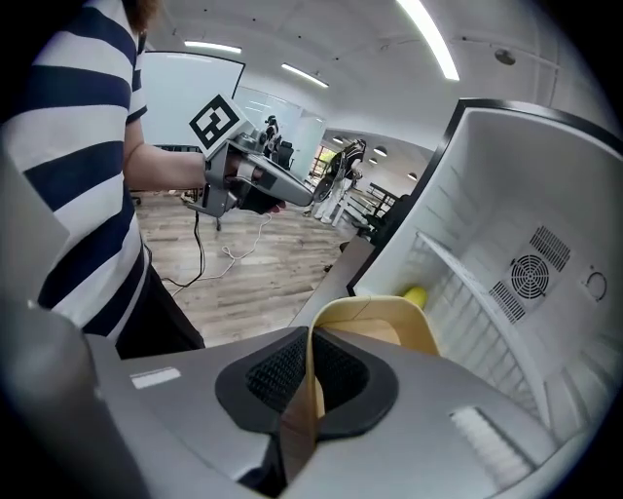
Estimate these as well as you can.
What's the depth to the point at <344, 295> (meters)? 0.375
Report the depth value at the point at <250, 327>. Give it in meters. 0.894
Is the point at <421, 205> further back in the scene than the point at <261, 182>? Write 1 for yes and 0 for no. 1
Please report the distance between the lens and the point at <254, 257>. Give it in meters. 1.424
